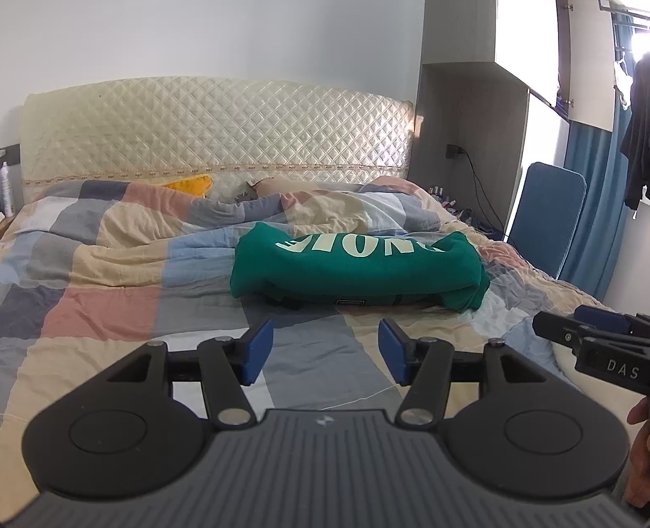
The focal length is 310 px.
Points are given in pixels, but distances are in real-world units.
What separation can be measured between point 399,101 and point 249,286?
53.60 inches

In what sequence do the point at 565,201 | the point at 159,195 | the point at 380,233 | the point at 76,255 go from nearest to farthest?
the point at 76,255
the point at 159,195
the point at 380,233
the point at 565,201

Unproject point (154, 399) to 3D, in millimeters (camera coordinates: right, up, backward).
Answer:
(-41, -33, -62)

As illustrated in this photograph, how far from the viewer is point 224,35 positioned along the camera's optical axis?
1050 mm

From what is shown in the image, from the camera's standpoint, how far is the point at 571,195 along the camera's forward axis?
3.910 ft

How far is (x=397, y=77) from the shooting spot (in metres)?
1.47

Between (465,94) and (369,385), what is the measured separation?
193.6 centimetres

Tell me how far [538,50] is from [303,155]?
1563 millimetres

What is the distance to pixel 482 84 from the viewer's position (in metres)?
1.50

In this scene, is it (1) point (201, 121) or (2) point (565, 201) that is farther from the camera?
(2) point (565, 201)

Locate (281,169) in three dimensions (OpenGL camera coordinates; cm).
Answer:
(-18.6, 40.2, -128.5)

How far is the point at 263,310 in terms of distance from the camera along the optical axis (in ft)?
1.90

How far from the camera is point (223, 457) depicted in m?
0.05

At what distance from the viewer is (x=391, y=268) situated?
0.59 meters

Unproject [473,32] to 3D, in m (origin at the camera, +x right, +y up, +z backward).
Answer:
(0.739, 1.148, -1.102)

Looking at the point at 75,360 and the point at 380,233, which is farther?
the point at 380,233

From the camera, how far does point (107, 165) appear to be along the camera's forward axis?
3.162ft

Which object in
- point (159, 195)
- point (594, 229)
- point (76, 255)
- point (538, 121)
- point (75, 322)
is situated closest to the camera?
point (75, 322)

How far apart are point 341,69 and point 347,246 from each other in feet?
3.83

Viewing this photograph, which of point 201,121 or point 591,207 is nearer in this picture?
point 201,121

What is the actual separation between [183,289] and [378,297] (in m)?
0.40

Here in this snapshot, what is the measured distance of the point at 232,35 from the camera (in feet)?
3.50

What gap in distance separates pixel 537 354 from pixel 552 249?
3.839 ft
